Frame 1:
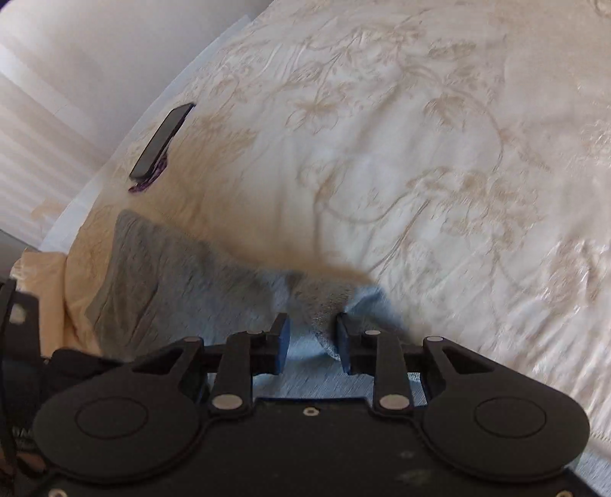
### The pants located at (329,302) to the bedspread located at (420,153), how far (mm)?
approx 142 mm

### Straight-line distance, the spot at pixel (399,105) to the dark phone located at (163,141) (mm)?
~382 mm

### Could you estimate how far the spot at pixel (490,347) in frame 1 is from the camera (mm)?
It's 145 mm away.

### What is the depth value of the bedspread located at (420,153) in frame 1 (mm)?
Depth: 206 mm.

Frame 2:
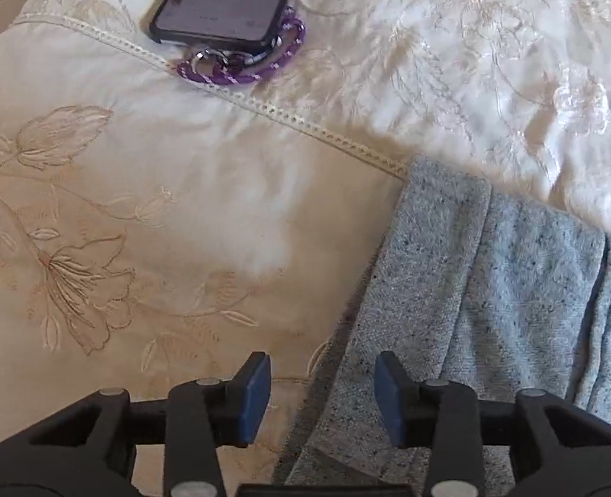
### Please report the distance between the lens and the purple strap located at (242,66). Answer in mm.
236 mm, roughly.

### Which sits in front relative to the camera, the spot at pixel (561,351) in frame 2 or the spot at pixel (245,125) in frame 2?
It's the spot at pixel (561,351) in frame 2.

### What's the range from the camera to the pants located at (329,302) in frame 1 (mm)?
The pants located at (329,302) in frame 1 sits about 146 mm away.

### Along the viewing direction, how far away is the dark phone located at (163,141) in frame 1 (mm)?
That's 409 mm.

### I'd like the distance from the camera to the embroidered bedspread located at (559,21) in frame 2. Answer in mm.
The camera is 246 mm from the embroidered bedspread located at (559,21) in frame 2.

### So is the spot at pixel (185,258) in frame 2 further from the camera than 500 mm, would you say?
nope

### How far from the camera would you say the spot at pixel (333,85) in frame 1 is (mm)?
Estimated at 277 mm.

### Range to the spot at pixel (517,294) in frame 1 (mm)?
Close to 147 mm.

